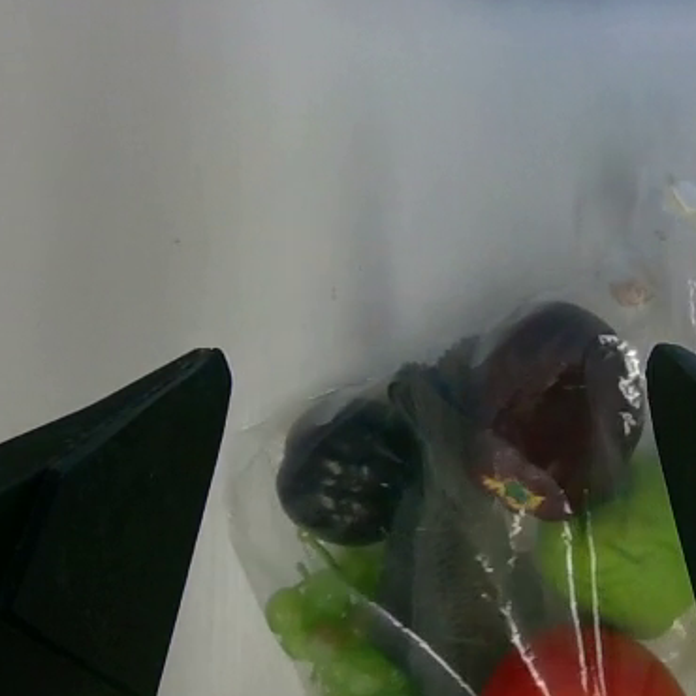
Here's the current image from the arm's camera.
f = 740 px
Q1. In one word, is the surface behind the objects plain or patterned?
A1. Plain

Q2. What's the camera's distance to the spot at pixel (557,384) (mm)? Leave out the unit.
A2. 280

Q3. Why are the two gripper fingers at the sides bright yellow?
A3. They aren't yellow; the gripper fingers are black or very dark.

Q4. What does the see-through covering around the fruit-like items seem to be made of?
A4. It seems to be made of clear plastic.

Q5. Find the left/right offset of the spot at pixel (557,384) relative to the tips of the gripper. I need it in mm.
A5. right 47

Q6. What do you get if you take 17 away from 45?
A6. Taking 17 away from 45 leaves 28.

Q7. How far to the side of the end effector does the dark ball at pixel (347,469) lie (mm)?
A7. left 36

